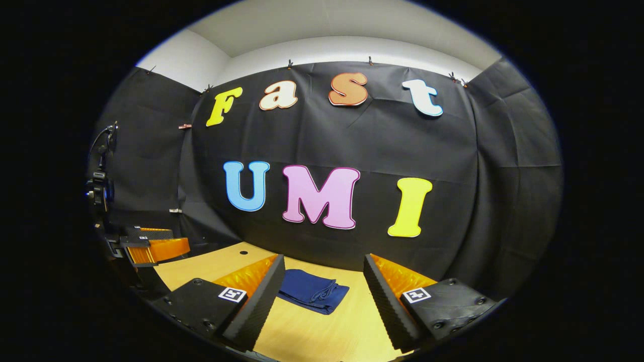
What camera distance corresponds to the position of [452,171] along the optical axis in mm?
563

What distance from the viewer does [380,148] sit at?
655 millimetres

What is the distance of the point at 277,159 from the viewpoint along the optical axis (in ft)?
2.58

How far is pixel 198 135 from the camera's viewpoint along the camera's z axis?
879 mm

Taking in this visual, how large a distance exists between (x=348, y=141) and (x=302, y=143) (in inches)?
8.53

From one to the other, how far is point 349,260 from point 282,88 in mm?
1137

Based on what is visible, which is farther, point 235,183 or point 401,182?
point 235,183

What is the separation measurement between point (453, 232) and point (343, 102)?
0.90m

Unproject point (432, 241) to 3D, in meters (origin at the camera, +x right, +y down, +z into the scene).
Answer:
(0.539, 0.312, 0.612)

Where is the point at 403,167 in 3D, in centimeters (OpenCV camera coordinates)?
(35.1, -8.5, 63.6)

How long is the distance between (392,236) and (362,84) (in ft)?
2.79

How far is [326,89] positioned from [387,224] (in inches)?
31.75

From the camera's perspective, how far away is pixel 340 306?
47.2 centimetres

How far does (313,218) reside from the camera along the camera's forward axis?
77.1 cm

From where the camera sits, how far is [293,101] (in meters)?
0.73

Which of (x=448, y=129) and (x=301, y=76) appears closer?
(x=448, y=129)

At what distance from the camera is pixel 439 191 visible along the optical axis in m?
0.59

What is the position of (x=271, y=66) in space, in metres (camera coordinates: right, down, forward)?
(-0.335, -0.881, 0.742)

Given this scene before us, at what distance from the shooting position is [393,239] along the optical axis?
2.211ft

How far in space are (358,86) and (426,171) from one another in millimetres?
562

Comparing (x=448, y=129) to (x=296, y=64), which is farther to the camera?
(x=296, y=64)
